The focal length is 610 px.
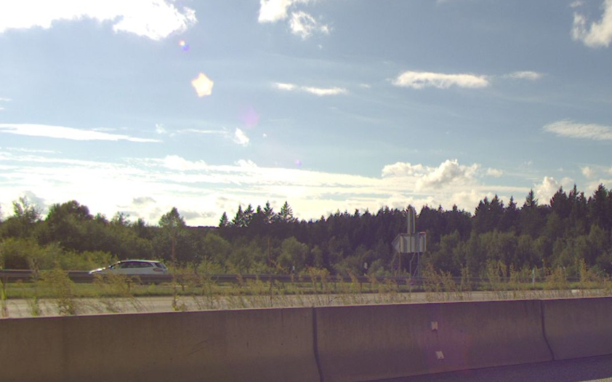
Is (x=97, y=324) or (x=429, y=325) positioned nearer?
(x=97, y=324)

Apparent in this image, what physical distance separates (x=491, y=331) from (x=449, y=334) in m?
0.69

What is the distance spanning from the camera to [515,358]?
7.58m

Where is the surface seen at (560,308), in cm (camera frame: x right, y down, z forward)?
(366, 161, 827)

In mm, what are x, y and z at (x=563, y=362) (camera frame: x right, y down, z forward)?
(3350, 2142, 7456)

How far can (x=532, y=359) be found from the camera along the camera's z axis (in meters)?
7.61

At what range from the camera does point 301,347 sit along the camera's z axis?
6628mm

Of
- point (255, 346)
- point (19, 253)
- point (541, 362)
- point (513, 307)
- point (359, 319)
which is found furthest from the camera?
point (19, 253)

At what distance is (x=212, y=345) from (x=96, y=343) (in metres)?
1.08

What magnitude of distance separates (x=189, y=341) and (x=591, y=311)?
19.4ft

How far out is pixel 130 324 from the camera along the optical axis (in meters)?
5.98

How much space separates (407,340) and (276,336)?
1.70 m

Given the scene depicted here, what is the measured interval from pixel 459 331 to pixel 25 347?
191 inches

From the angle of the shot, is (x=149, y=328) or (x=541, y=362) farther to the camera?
(x=541, y=362)

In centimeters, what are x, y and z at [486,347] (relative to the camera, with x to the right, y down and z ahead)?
(232, 193, 748)

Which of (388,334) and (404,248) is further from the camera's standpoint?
(404,248)

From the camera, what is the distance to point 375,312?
7.07 meters

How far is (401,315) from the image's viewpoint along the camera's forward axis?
720 cm

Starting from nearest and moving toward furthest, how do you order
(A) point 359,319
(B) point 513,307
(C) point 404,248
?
1. (A) point 359,319
2. (B) point 513,307
3. (C) point 404,248

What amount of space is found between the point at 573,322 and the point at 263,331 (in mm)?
4754

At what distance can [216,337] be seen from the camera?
6.27m

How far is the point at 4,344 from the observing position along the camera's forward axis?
5.54m

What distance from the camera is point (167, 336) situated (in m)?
6.04
